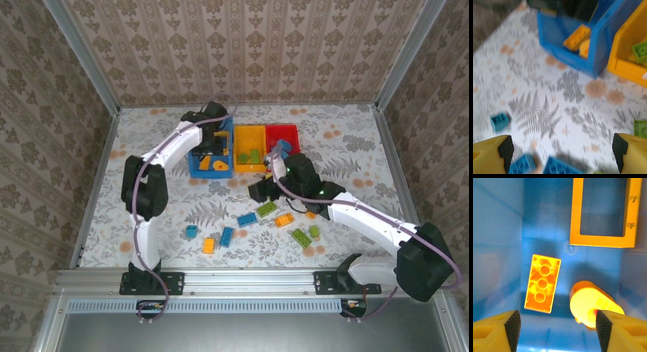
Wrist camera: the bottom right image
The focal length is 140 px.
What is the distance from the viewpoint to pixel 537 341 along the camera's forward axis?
0.14 meters

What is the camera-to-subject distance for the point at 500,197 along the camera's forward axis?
119mm

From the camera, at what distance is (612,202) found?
167 mm

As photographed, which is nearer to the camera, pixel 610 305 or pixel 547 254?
pixel 610 305

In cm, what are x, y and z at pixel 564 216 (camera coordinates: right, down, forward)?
(0.5, -5.9, 17.2)

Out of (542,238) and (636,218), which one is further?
(542,238)

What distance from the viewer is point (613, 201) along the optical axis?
166 mm

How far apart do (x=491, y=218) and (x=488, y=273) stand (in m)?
0.04

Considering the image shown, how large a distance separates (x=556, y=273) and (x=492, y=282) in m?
0.07

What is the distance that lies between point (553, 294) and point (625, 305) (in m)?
0.08

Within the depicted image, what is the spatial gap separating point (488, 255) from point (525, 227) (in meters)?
0.08

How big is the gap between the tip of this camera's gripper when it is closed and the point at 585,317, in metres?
0.07

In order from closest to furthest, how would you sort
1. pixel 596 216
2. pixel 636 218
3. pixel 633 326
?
1. pixel 633 326
2. pixel 636 218
3. pixel 596 216

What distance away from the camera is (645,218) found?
12.9 centimetres

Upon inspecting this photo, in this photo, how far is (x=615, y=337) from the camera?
6.6 cm

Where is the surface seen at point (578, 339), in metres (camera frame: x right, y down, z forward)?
(0.020, 0.080, 0.150)

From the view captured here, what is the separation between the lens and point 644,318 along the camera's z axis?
0.12 metres

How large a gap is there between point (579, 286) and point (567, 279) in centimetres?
2.4

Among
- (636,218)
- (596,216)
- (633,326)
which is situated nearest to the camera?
(633,326)

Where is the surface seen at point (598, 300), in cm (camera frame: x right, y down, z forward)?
(4.1, 3.8, 15.0)

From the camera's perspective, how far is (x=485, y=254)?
0.10 m

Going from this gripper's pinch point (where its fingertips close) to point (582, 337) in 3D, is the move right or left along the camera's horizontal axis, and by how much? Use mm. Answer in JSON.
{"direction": "right", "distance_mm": 26}

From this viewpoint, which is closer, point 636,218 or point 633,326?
point 633,326

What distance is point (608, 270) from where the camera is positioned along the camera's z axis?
6.97 inches

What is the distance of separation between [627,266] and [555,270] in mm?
80

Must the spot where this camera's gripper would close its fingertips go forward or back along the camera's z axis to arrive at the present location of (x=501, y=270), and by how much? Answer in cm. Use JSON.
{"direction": "forward", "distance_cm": 3.7}

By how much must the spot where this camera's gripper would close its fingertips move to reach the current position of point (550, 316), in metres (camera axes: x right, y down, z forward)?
(-0.011, 0.033, 0.094)
